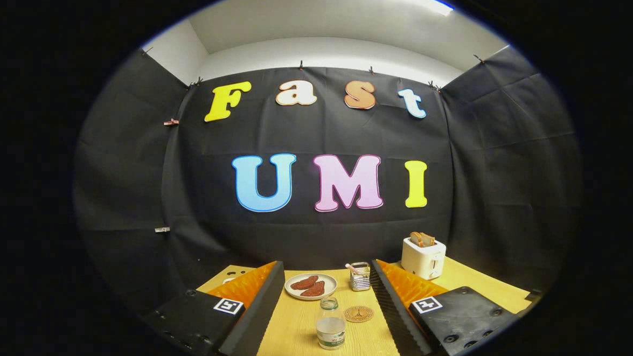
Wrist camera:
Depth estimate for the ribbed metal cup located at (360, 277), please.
about 49.1 cm

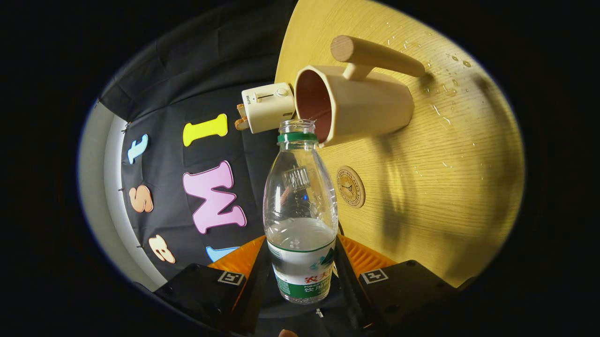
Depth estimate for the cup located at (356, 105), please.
about 9.0 cm

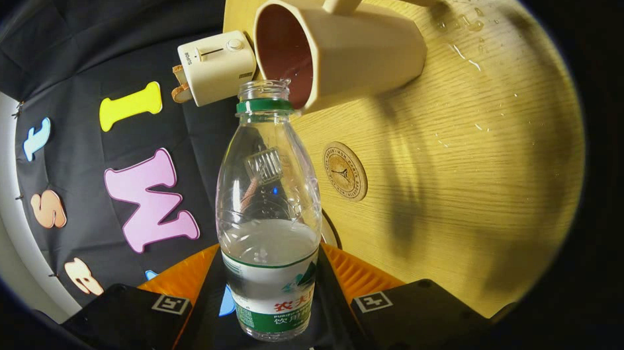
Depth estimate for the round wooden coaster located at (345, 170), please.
about 29.1 cm

